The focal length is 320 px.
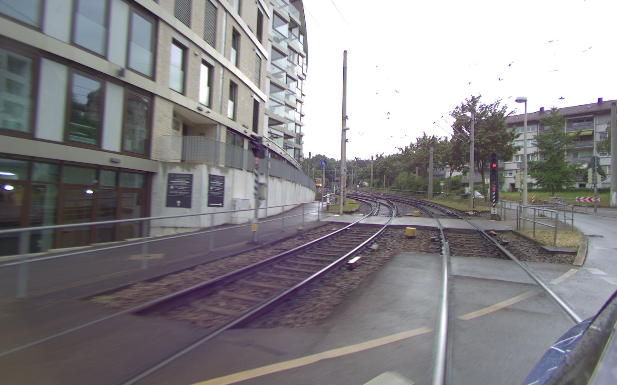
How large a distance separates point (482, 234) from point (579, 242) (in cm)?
350

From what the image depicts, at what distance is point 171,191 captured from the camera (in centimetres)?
1225

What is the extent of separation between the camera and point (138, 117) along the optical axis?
553 inches

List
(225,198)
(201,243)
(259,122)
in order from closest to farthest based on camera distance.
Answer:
(201,243) < (225,198) < (259,122)

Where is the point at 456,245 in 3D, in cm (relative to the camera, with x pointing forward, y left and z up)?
(992, -474, -171)

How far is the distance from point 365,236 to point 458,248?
3153mm

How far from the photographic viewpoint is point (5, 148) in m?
8.13

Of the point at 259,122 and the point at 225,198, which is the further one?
the point at 259,122

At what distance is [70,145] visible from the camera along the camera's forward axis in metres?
9.40

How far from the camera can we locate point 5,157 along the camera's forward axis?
828 centimetres

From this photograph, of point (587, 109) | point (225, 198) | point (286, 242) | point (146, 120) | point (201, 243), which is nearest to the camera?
point (201, 243)

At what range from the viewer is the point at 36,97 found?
883cm

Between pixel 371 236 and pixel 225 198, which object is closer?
pixel 371 236

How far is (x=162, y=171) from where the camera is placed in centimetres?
1229

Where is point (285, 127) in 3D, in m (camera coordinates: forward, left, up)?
(30.90, 1.82, 5.70)

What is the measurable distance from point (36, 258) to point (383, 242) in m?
8.98

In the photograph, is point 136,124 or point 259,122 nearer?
point 136,124

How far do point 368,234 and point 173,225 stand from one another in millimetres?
7441

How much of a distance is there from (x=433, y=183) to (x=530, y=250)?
39319 millimetres

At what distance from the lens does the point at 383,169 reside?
261 ft

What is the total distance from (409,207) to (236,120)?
16011mm

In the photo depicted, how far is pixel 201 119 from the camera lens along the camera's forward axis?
622 inches

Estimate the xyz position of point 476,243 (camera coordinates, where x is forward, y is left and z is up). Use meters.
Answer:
(10.22, -5.51, -1.69)
